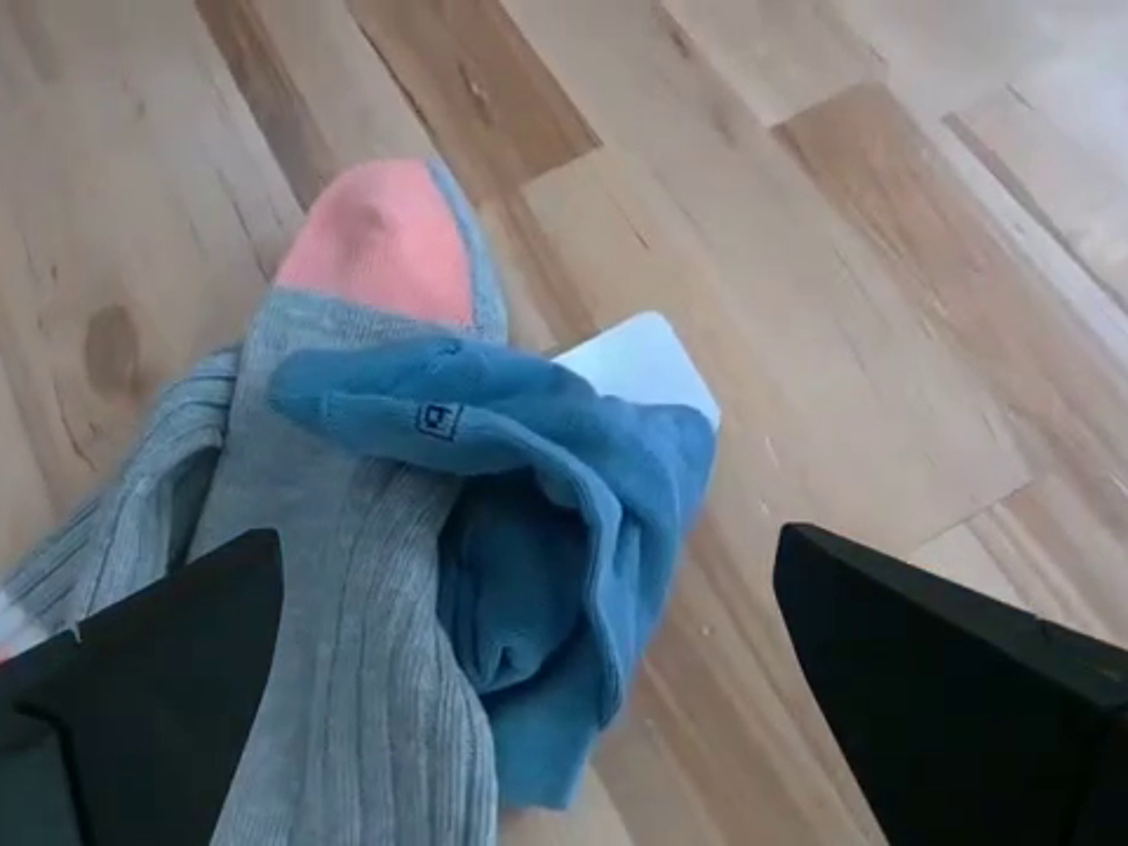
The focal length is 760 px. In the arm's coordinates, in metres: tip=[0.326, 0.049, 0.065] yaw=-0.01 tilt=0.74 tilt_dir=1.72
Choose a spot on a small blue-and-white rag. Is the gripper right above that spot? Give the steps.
Small blue-and-white rag: at (529, 525)
Spot straight below the gripper: (558, 599)
Gap right in the picture ≈ -0.005 m
Gap up in the picture ≈ 0.015 m
Picture right, in the arm's axes = (cos(yaw), sin(yaw)) = (cos(-0.01), sin(-0.01)) = (1.000, -0.010)
Picture up, in the arm's axes = (-sin(yaw), cos(yaw)) = (0.010, 1.000)
Move = gap right × picture right + gap up × picture up = -0.005 × (1.000, -0.010) + 0.015 × (0.010, 1.000) = (-0.005, 0.015) m
New position = tip + move = (0.326, 0.049) + (-0.005, 0.015) = (0.321, 0.064) m
Length of the move = √((-0.005)² + 0.015²) = 0.016 m
Lined up (within 0.02 m)? 0.016 < 0.02, so yes
